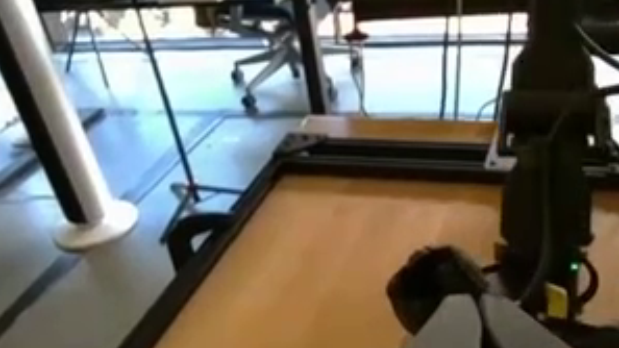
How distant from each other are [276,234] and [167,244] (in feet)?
0.405

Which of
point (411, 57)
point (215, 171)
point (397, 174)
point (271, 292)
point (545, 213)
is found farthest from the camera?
point (411, 57)

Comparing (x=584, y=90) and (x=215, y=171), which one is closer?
(x=584, y=90)

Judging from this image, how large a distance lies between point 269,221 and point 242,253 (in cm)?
6.4

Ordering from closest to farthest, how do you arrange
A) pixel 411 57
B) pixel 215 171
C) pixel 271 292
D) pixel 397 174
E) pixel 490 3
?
1. pixel 271 292
2. pixel 397 174
3. pixel 490 3
4. pixel 215 171
5. pixel 411 57

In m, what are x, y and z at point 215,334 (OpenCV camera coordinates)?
(-0.090, 0.159, 0.675)

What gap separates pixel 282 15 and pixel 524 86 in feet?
6.601

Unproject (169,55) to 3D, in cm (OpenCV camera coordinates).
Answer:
(-77.1, -66.7, 402.3)

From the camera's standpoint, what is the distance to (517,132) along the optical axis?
0.483 meters

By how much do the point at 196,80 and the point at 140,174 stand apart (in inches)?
35.74

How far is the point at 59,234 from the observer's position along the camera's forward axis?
2601 mm

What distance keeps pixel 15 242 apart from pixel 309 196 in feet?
6.787

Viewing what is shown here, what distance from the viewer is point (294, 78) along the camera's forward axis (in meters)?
3.504

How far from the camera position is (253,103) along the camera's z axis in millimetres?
3305

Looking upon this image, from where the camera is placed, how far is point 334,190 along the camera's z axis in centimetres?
86.9

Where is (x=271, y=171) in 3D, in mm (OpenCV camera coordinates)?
(-46, -2, 910)

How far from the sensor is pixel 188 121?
10.692 feet

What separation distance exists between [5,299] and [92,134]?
3.792 feet

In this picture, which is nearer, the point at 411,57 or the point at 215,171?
the point at 215,171

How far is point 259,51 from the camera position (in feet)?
12.129

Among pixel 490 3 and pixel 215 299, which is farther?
pixel 490 3

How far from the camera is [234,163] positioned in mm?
2828

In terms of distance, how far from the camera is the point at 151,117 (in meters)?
3.363
